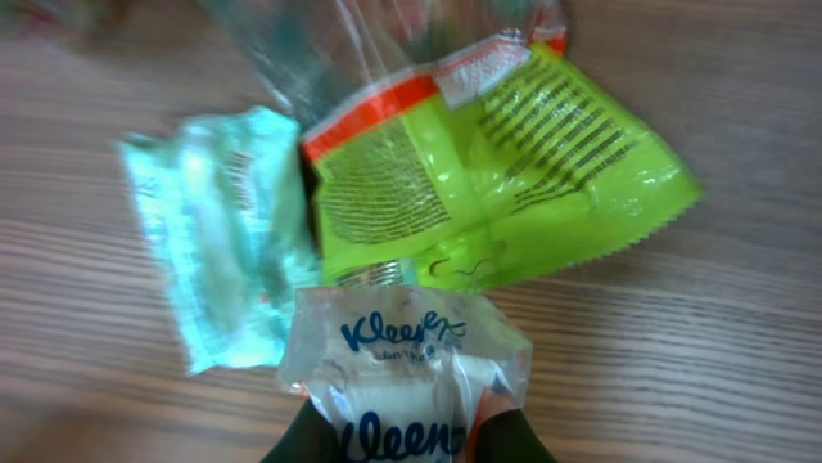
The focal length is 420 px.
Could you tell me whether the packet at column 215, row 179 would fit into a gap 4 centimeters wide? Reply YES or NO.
NO
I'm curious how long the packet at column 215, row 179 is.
It's about 11.2 centimeters long.
